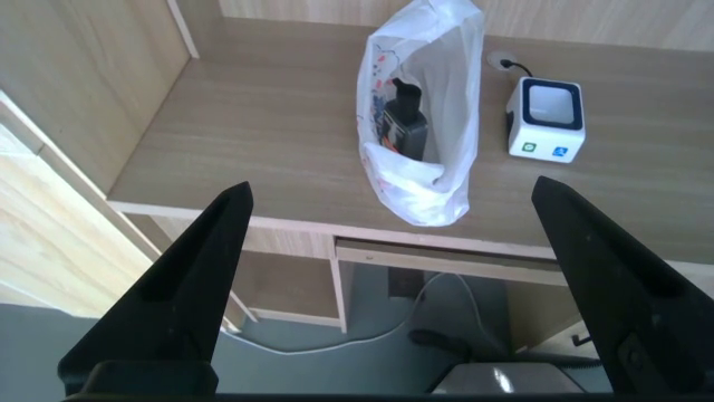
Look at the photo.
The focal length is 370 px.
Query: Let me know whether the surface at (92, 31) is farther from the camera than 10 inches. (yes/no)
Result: Yes
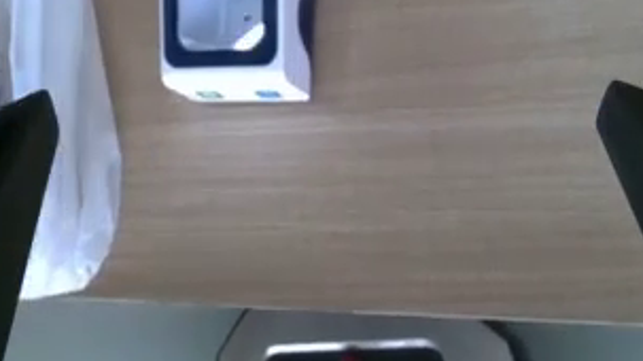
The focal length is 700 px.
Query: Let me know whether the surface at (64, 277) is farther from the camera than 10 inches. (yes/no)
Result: Yes
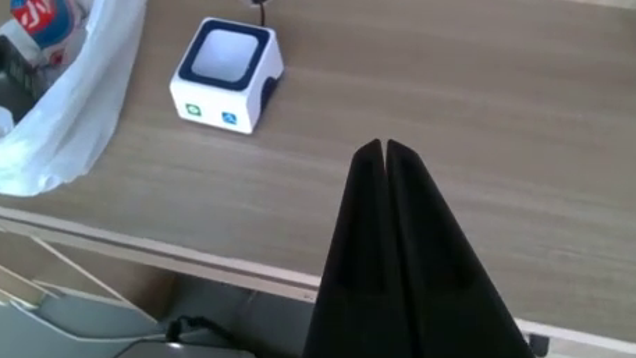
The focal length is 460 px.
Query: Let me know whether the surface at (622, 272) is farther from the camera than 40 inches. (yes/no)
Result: No
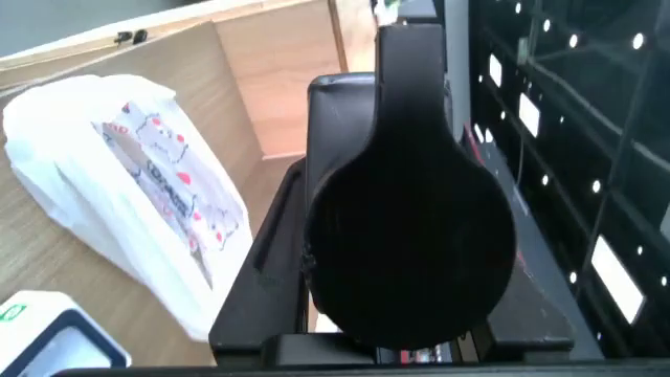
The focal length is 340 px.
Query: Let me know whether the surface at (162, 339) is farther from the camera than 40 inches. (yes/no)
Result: No
